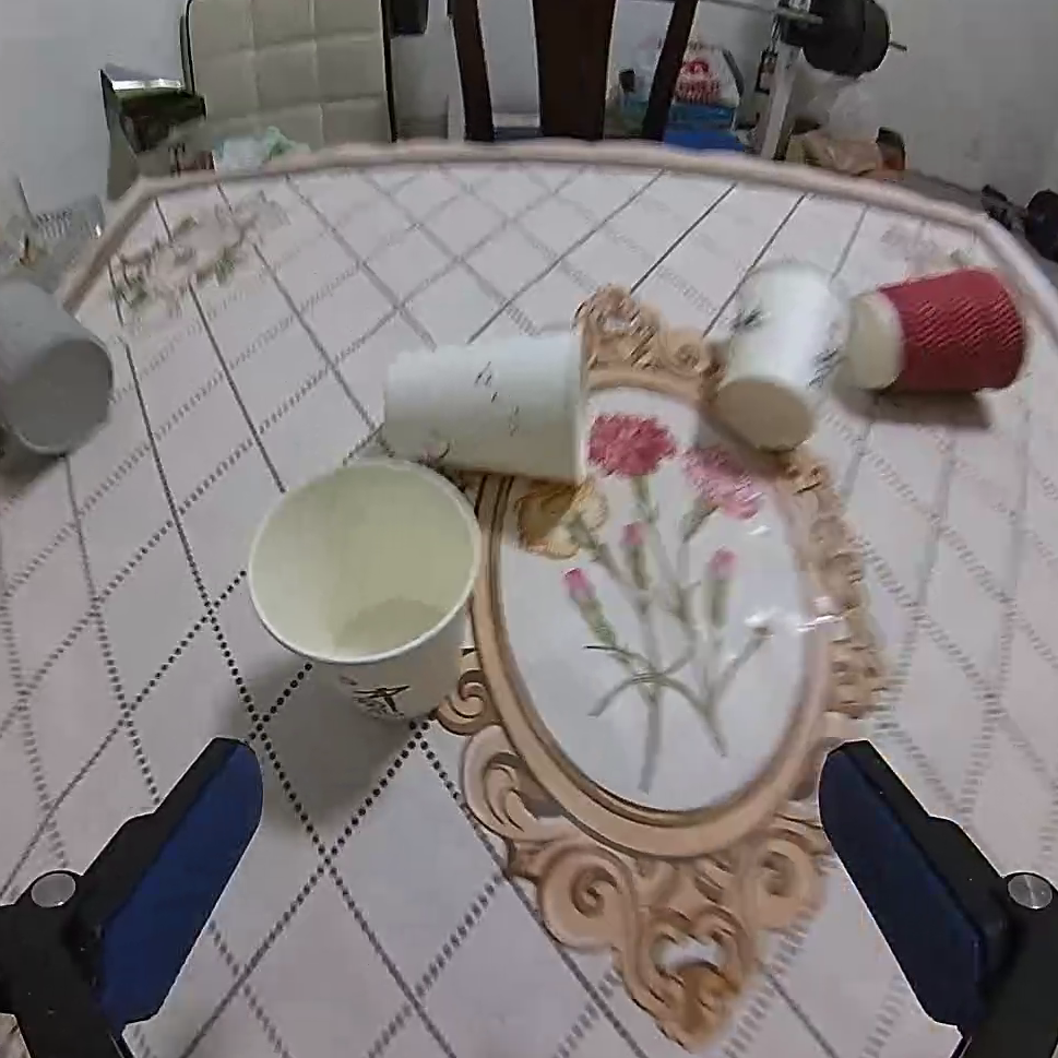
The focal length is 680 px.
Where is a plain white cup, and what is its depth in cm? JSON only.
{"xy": [503, 404], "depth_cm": 28.1}
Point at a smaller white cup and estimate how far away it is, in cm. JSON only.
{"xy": [789, 325], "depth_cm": 31.9}
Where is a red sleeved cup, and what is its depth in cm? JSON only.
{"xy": [953, 331], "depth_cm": 33.2}
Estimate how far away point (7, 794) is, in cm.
22.5
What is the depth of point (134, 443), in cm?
33.5
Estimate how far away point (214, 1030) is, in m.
0.19
